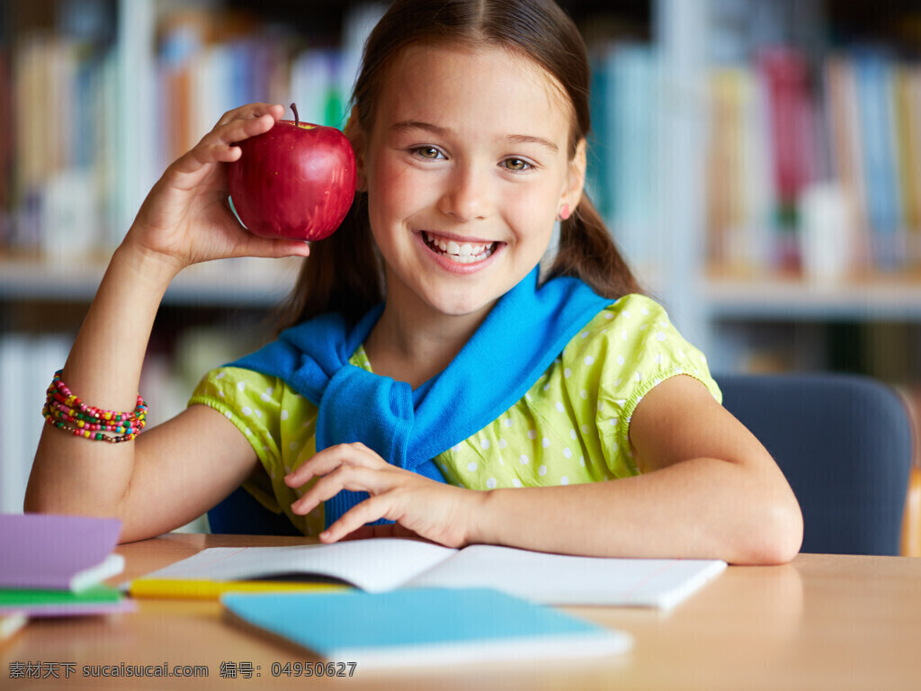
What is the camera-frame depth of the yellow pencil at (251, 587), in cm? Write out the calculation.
Opposite edges: (128, 586), (343, 590)
Real span parallel to the image plane ≈ 10.4 cm
Span in the image = √((343 − 128)² + (590 − 586)²) = 215 px
Focal length ≈ 2240 px
Depth = focal length × real span / span in the image = 2240 × 10.4 / 215 = 108.4 cm
